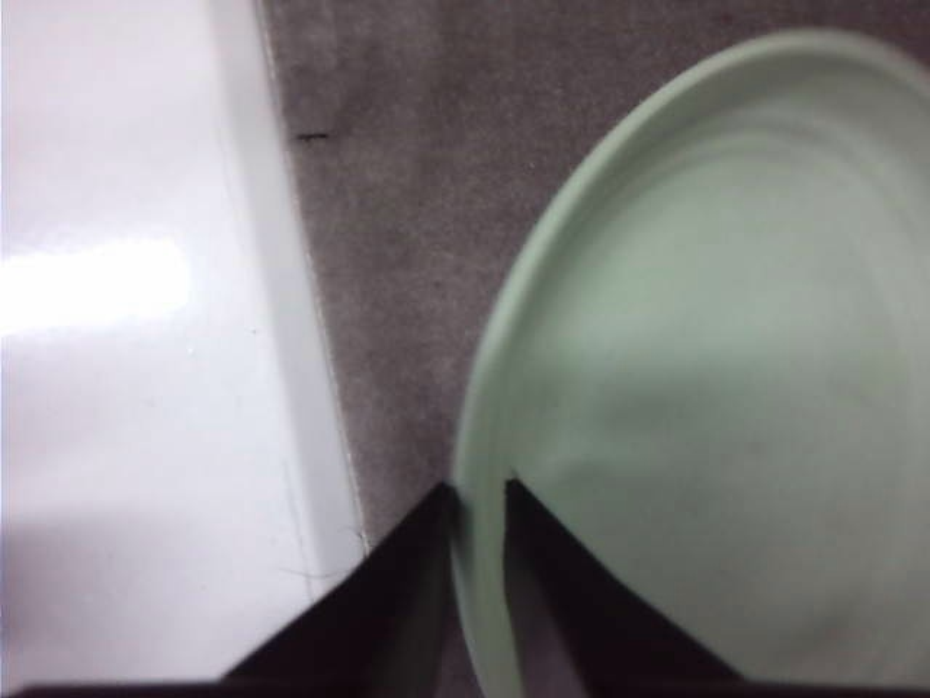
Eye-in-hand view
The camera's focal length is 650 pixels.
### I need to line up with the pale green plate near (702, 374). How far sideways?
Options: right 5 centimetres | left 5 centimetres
right 5 centimetres

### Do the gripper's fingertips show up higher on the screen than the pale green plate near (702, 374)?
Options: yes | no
no

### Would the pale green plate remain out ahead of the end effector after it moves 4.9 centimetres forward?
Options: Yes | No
No

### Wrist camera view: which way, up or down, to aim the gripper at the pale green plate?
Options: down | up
up

